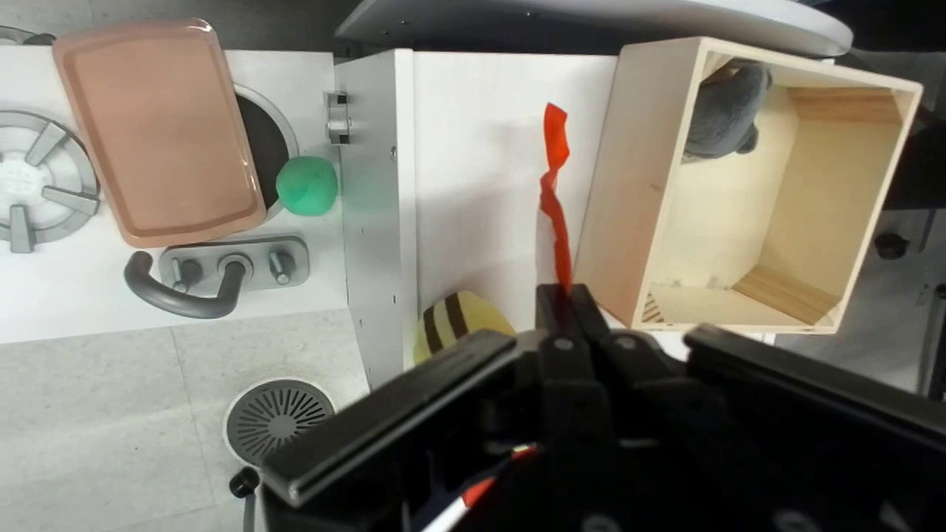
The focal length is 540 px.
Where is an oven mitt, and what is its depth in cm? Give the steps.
Pixel: (730, 97)
Endpoints: (718, 157), (740, 60)
Apparent span = √((740 − 718)² + (157 − 60)²) = 99 px
Real span ≈ 4.3 cm
Depth = focal length × real span / apparent span = 540 × 4.3 / 99 = 23.5 cm
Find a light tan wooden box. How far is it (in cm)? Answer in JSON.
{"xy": [724, 242], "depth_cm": 32.9}
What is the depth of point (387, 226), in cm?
30.5
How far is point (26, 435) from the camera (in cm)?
106.8
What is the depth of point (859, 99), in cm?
27.6
